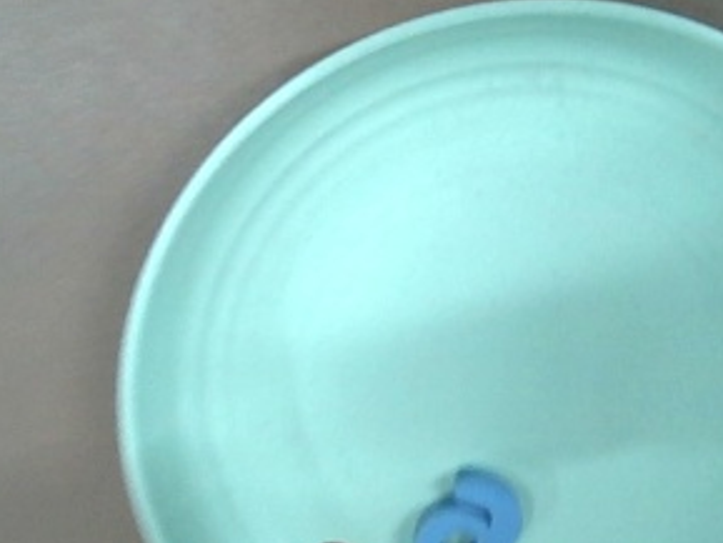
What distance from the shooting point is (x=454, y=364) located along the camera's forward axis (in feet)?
0.817

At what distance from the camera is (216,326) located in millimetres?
241

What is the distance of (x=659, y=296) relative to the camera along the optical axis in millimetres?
242

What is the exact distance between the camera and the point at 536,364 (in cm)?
24.8

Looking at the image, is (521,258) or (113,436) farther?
(113,436)

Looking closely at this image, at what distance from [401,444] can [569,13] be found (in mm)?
115

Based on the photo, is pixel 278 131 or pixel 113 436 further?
pixel 113 436

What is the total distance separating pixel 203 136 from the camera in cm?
24.3

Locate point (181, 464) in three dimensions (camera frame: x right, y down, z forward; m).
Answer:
(-0.045, 0.048, 0.244)

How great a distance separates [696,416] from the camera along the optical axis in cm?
24.8

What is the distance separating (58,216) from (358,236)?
0.075 m

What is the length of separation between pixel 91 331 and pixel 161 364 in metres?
0.031

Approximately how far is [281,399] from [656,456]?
3.97 inches

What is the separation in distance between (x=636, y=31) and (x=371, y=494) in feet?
0.441

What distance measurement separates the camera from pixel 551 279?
243mm

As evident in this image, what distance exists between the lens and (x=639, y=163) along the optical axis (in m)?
0.233

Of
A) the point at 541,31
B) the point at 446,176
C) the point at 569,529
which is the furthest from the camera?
the point at 569,529

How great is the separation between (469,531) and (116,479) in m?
0.097

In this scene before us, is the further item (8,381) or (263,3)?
(8,381)

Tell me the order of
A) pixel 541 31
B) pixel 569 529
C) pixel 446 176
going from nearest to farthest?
pixel 541 31, pixel 446 176, pixel 569 529

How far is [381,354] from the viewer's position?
249 millimetres

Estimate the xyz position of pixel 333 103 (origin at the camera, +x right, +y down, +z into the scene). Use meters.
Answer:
(-0.006, -0.037, 0.223)

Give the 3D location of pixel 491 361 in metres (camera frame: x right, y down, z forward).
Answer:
(0.034, 0.023, 0.248)
